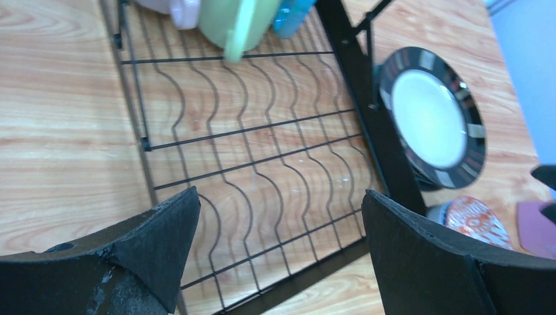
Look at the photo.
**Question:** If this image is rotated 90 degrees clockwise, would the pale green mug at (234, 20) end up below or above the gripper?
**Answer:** Above

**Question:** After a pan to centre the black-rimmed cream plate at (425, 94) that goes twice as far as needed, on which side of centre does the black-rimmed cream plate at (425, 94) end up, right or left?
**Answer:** Left

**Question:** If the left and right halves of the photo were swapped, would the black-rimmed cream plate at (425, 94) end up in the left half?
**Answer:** Yes

